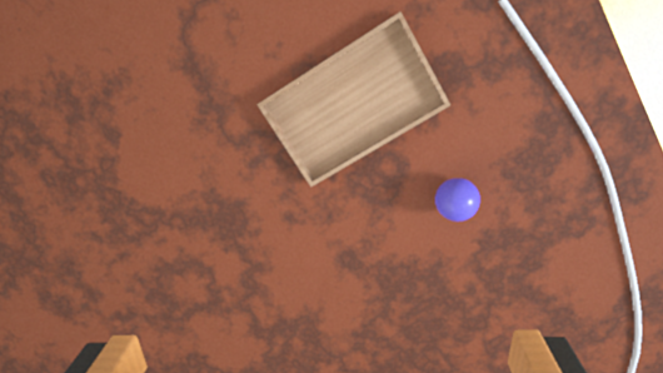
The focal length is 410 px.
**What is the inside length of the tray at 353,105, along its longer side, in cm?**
13.9 centimeters

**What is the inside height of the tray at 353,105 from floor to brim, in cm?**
1.2 centimeters

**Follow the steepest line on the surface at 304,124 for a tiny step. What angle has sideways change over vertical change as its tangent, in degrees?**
90 degrees

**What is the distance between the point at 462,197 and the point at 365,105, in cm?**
11.9 centimeters

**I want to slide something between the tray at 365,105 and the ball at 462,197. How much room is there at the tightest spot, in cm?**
5.9 centimeters

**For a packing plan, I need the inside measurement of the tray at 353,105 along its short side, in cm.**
8.1 centimeters

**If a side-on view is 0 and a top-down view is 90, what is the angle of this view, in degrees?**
73 degrees

